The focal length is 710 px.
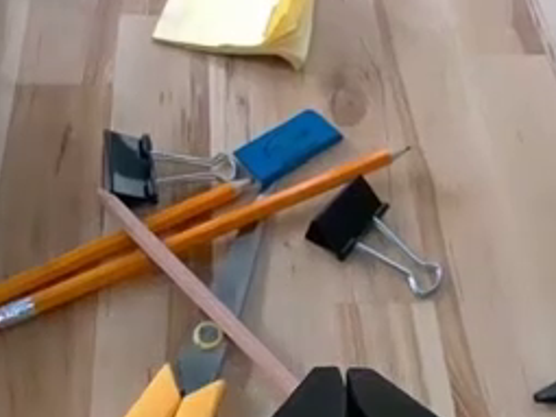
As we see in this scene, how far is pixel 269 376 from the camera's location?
0.823 feet

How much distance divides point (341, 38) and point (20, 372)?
221 mm

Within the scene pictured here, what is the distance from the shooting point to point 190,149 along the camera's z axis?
31.2 cm

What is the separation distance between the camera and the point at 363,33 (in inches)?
14.40

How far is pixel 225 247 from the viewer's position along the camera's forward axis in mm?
283

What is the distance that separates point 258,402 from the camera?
9.67 inches

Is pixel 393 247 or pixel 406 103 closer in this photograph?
pixel 393 247

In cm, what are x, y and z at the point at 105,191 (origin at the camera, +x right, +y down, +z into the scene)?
(-6.8, -0.6, 28.4)

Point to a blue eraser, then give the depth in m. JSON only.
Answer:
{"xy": [288, 143], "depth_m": 0.311}

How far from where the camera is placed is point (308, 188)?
0.29 m

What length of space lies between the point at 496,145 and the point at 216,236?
136 mm

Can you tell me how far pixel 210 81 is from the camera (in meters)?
0.34

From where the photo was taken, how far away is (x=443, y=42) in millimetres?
365

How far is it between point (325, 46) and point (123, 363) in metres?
0.19

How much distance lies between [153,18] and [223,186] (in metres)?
0.11

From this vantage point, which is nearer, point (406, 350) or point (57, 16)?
point (406, 350)

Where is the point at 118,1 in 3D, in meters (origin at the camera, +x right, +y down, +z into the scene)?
(-0.079, -0.102, 0.365)

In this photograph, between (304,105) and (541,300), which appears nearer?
(541,300)
